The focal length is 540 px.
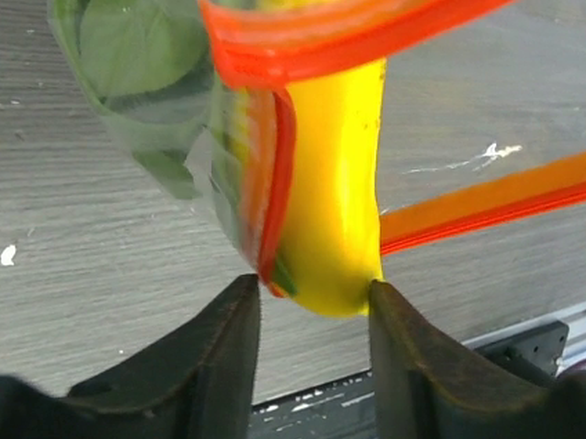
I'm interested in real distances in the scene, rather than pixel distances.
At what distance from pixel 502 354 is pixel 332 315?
350 millimetres

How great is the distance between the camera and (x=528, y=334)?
1.521 ft

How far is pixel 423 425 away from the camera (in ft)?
0.232

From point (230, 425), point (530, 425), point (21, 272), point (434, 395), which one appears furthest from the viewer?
point (21, 272)

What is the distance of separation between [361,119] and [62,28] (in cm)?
14.1

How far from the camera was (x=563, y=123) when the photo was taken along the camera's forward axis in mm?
398

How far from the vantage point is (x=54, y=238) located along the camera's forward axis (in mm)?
236

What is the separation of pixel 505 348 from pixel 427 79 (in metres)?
0.254

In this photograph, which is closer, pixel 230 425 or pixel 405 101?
pixel 230 425

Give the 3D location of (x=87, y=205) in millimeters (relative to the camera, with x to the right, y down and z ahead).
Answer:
(-88, -6, 238)

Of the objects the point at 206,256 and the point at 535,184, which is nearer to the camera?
the point at 535,184

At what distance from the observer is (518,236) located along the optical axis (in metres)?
0.417

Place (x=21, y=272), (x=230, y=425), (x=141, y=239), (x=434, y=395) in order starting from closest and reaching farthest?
1. (x=434, y=395)
2. (x=230, y=425)
3. (x=21, y=272)
4. (x=141, y=239)

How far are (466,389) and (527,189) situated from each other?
0.072 metres

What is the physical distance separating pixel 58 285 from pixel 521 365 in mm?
362

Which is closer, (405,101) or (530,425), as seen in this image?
(530,425)

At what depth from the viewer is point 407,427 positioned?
8.4cm

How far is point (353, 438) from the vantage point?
0.387m

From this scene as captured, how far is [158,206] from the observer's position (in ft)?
0.838

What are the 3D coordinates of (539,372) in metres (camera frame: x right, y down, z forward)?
(0.206, 0.127, 0.438)

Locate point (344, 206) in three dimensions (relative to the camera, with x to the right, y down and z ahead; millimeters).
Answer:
(12, -3, 130)

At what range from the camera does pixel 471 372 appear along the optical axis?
0.270 ft

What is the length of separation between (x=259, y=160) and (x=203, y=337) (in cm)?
4.4
